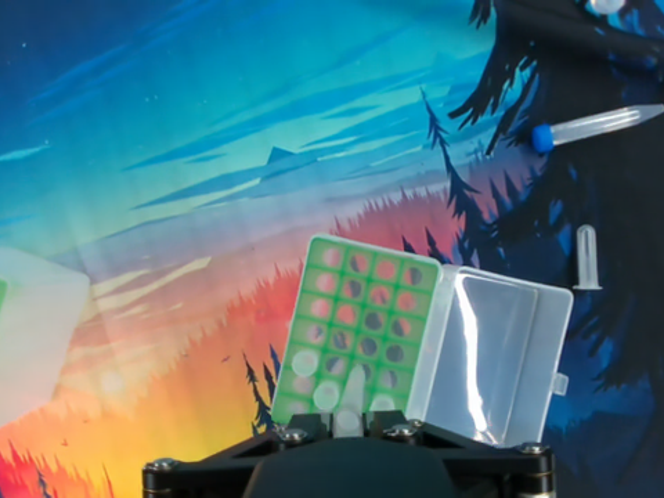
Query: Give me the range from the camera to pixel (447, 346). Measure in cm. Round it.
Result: 49
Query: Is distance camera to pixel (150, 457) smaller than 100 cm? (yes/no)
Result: Yes.
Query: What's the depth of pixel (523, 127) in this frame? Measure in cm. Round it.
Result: 52
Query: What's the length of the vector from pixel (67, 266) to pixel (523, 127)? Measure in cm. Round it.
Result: 41
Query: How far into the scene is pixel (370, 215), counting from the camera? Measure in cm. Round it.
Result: 53
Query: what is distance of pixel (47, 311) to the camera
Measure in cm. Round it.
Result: 50
